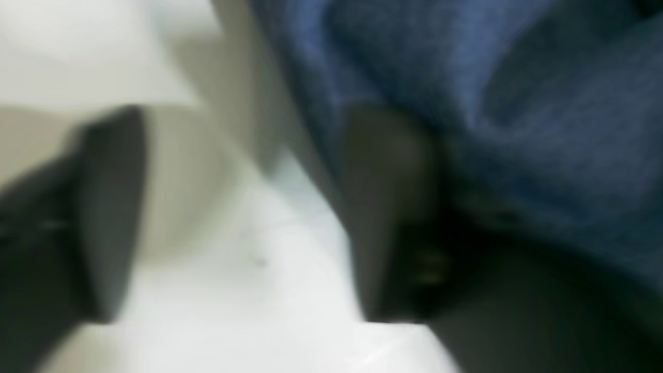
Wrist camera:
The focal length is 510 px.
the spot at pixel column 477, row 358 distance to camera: 3.3 inches
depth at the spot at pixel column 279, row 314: 5.5 inches
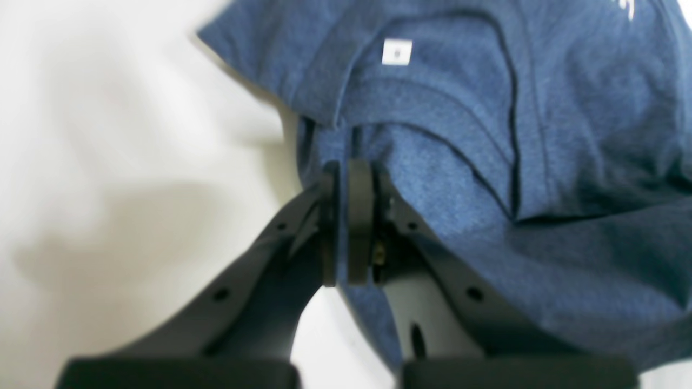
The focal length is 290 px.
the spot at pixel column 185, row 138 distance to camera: 6.5 inches
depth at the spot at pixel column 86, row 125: 6.2 inches
